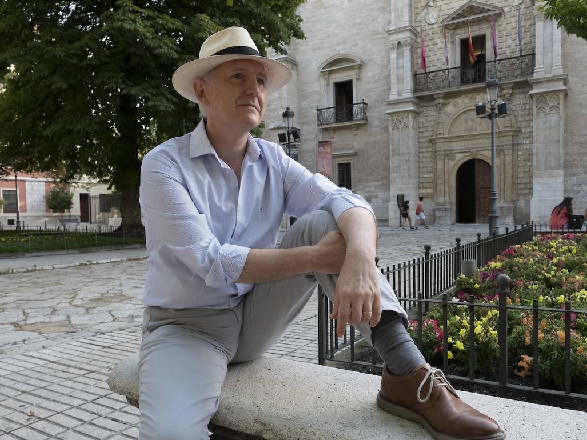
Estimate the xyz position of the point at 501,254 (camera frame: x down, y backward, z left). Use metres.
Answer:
(0.60, -8.39, -3.63)

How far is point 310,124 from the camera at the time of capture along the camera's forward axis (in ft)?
89.5

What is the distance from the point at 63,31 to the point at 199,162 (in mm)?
13749

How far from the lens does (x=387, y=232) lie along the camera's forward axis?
2140cm

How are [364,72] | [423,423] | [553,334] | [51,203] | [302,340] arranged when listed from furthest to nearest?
[51,203] → [364,72] → [302,340] → [553,334] → [423,423]

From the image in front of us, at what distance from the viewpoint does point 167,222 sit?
1.91 meters

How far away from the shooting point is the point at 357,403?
75.1 inches

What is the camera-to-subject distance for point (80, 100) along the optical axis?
1363 centimetres

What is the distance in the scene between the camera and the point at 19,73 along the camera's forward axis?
13.7m

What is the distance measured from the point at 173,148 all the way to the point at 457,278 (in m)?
4.69

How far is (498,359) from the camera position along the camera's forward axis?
12.0ft

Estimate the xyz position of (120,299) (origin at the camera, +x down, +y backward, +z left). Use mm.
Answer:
(1213, -7077, 2646)

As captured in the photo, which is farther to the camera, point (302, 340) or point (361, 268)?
point (302, 340)

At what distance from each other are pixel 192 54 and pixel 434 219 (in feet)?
50.1

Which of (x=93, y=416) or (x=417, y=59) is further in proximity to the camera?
(x=417, y=59)

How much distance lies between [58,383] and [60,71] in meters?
11.7

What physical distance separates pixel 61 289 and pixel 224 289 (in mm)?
7067

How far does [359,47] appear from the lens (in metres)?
25.8

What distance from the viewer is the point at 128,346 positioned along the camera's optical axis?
466 centimetres

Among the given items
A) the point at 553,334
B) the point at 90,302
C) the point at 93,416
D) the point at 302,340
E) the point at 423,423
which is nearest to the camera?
the point at 423,423

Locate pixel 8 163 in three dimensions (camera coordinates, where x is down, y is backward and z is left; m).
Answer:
(-2.38, -19.26, 12.03)

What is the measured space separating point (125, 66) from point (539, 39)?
18048 millimetres

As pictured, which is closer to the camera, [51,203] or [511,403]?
[511,403]
